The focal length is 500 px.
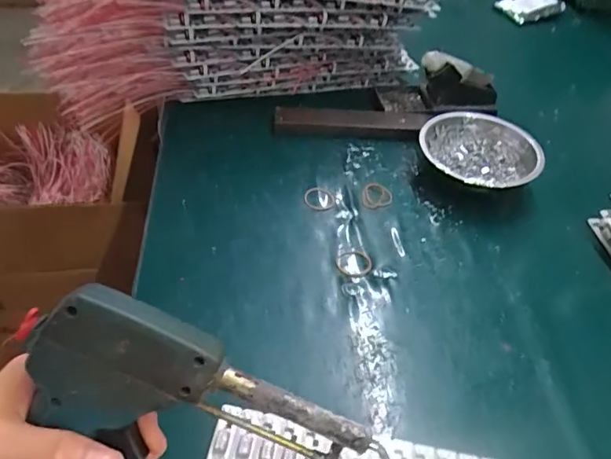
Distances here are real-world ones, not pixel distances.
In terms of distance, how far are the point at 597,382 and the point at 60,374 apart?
37.9 centimetres

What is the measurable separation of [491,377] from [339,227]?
18.9cm

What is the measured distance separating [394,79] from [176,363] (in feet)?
1.80

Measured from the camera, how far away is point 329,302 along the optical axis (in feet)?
1.39

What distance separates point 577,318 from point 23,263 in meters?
0.79

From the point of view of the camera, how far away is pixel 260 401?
0.25 metres

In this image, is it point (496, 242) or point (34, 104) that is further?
point (34, 104)

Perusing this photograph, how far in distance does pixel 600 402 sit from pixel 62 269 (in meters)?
0.78

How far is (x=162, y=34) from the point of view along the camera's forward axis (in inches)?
20.87

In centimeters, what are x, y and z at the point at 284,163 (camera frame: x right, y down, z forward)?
(-2.4, -7.4, 56.8)

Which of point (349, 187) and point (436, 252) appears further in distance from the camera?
point (349, 187)

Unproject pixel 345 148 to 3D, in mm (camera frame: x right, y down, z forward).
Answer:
(46, -93, 576)

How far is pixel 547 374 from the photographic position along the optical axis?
394 mm

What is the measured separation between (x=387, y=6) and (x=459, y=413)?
0.44 metres

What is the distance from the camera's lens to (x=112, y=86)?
23.68 inches

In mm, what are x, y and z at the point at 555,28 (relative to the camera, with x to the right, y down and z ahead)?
(443, -355, 886)

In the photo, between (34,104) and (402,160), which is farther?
(34,104)

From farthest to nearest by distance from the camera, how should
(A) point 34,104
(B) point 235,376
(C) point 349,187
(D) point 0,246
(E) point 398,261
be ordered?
(A) point 34,104
(D) point 0,246
(C) point 349,187
(E) point 398,261
(B) point 235,376

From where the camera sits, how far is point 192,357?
238 mm

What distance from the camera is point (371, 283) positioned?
0.44 m

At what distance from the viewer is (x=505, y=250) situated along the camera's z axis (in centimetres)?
47.8

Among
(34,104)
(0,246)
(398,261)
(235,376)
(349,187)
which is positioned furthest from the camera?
(34,104)

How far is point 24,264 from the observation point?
32.24 inches
